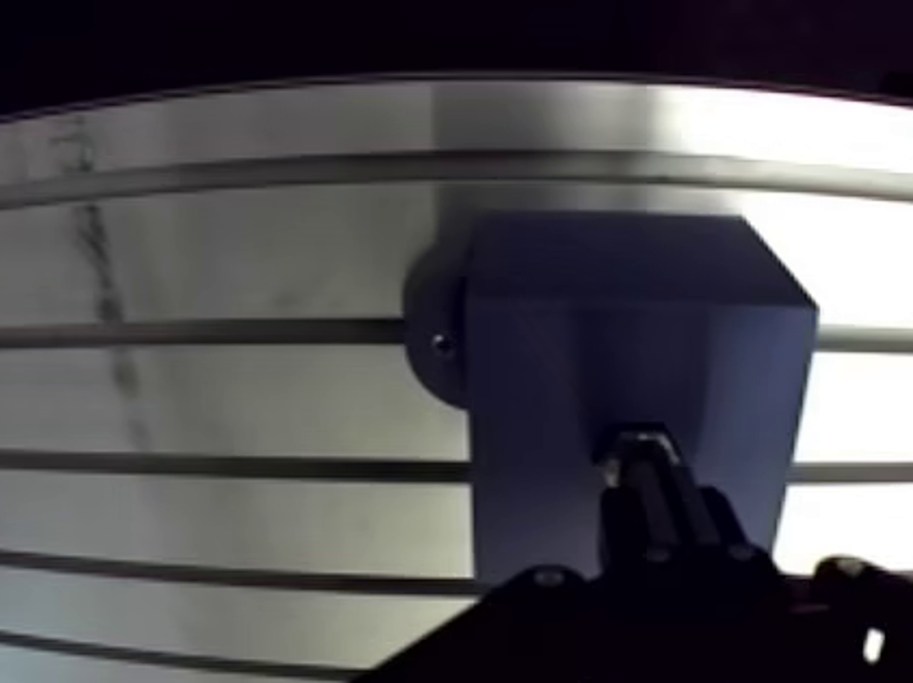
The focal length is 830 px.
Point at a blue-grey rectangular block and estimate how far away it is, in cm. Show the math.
Pixel: (641, 314)
Edge pixels: (468, 396), (801, 396)
Size in the image = 801 - 468 = 333 px
Physical size ≈ 7.3 cm
Depth = focal length · physical size / size in the image = 830 · 7.3 / 333 = 18.2 cm
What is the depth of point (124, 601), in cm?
30.6
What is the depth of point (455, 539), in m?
0.284
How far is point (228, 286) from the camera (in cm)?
23.9
